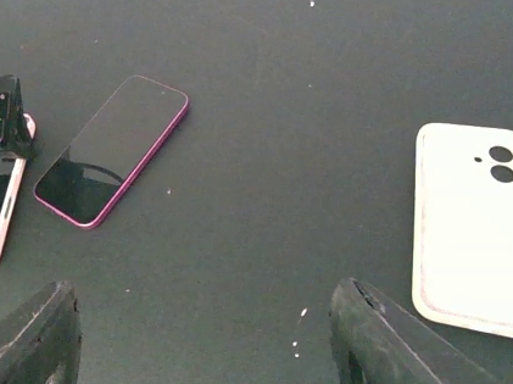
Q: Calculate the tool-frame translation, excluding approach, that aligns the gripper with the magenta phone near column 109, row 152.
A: The sideways and vertical offset from the gripper's axis to the magenta phone near column 109, row 152 is 79 mm left and 117 mm down.
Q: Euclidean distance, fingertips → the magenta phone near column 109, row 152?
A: The magenta phone near column 109, row 152 sits 321 mm from the gripper's fingertips.
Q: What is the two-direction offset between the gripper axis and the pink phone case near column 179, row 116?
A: To line the gripper up with the pink phone case near column 179, row 116 in its own frame, it should move 20 mm left and 93 mm down.
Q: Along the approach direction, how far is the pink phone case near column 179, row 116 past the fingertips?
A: To be level with the pink phone case near column 179, row 116, the gripper must still advance 314 mm.
